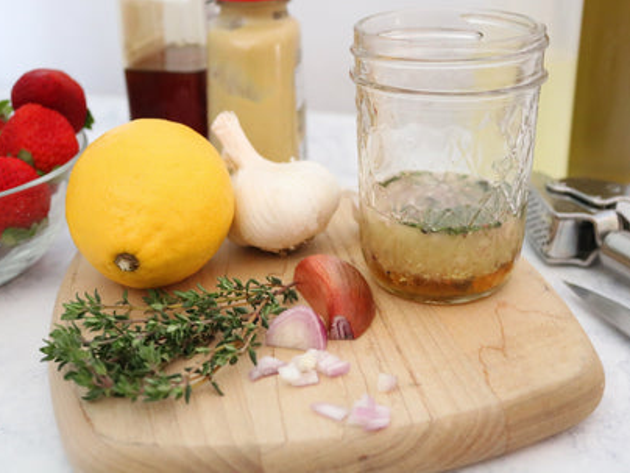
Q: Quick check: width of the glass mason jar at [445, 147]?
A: About 2.5 inches, judging by the image.
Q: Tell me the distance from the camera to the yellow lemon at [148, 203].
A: Maybe 16.7 inches.
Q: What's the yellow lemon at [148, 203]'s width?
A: My estimate is 2.5 inches.
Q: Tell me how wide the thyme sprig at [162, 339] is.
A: I'd put it at 1.5 inches.
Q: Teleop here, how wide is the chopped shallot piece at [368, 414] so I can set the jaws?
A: Around 0.4 inches, I'd say.
